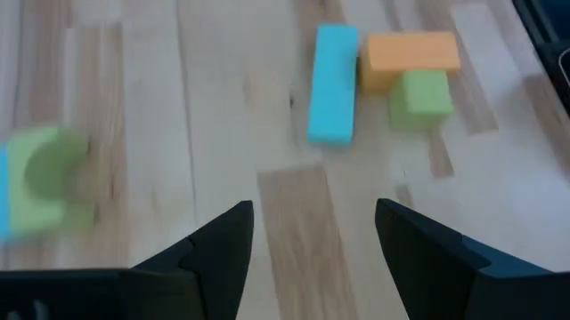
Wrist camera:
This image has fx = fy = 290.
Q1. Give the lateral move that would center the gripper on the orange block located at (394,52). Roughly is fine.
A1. Right by 6 centimetres

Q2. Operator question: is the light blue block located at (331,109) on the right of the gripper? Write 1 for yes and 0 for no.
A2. 1

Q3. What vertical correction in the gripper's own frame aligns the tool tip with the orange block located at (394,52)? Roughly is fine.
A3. Up by 6 centimetres

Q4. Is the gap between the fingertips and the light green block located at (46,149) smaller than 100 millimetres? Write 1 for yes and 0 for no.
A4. 0

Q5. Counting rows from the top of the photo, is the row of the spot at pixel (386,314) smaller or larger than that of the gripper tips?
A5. Larger

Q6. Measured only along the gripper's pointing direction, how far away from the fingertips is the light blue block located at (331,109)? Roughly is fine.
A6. 10 centimetres

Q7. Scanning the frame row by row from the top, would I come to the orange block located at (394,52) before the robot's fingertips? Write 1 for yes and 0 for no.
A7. 1

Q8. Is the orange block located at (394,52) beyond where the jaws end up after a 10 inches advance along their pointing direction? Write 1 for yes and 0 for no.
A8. 0

